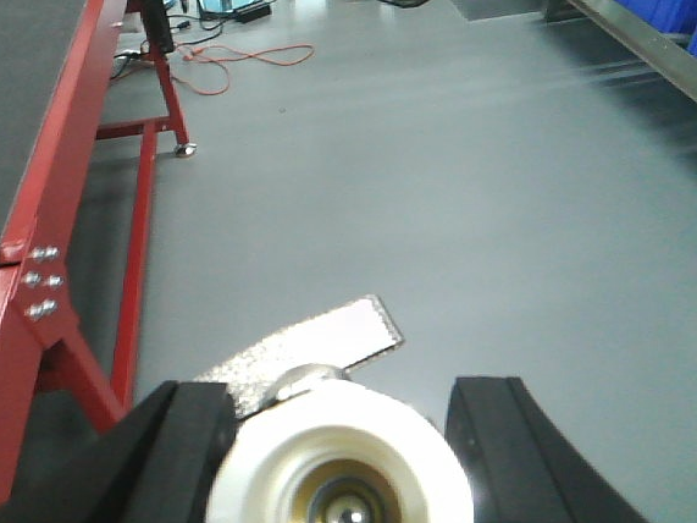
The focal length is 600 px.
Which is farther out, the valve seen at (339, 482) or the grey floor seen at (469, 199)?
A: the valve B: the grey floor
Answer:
B: the grey floor
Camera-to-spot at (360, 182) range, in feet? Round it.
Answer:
6 ft
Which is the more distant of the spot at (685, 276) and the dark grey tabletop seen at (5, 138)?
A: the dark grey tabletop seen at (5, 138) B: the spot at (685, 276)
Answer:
B: the spot at (685, 276)
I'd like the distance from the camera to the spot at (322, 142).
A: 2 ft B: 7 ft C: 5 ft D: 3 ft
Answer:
B: 7 ft
